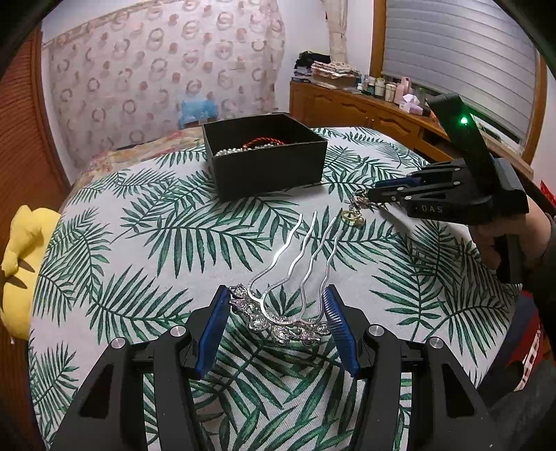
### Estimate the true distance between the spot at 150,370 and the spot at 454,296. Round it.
24cm.

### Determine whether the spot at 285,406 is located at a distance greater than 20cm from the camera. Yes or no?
No.

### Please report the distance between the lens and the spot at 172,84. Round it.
139cm.

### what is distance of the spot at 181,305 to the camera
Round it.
14cm.

